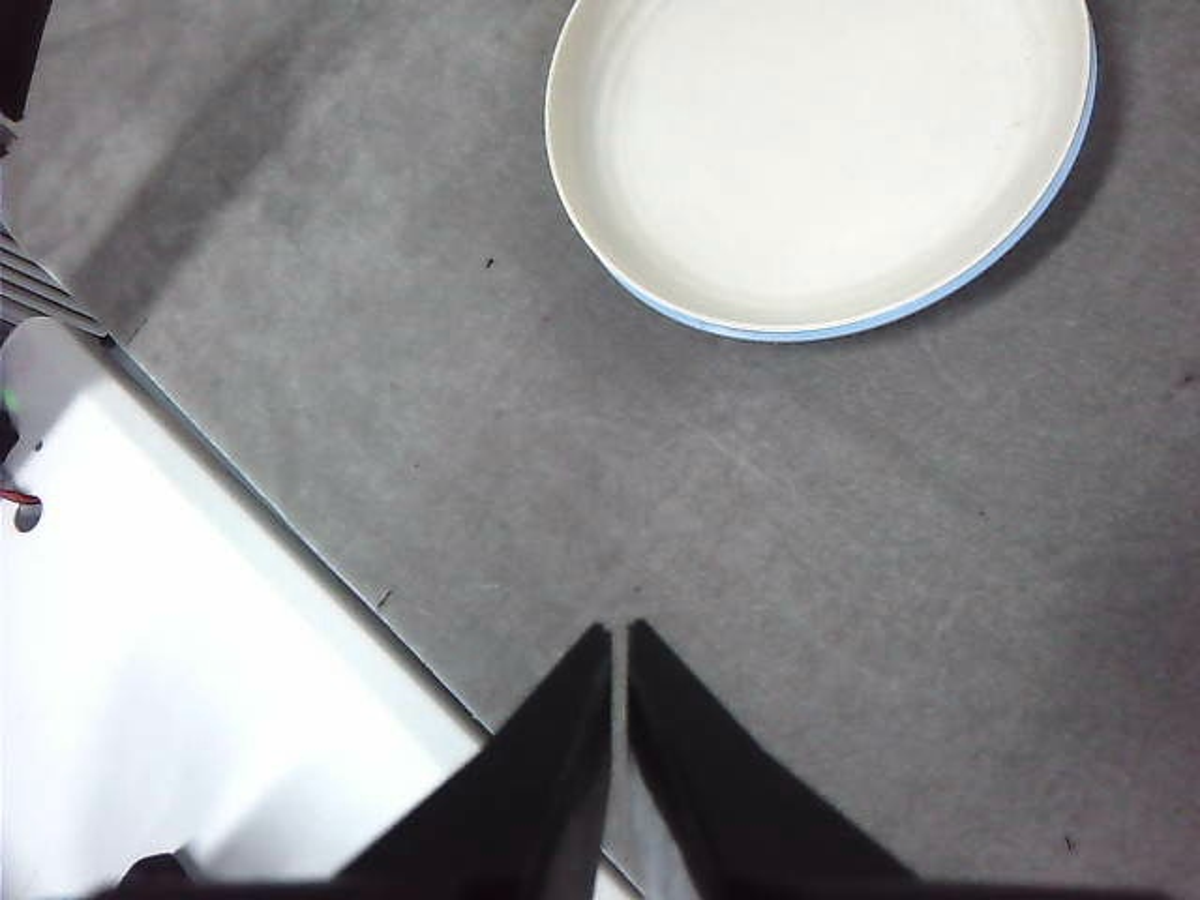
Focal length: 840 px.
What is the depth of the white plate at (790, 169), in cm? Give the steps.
True span: about 19.3 cm
Edge pixels: (552, 170), (1067, 170)
Span in the image = 1067 - 552 = 515 px
Distance from the camera = focal length * true span / span in the image = 840 * 19.3 / 515 = 31.5 cm
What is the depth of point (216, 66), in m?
0.482
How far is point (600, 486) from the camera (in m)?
0.342
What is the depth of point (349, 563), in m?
0.371
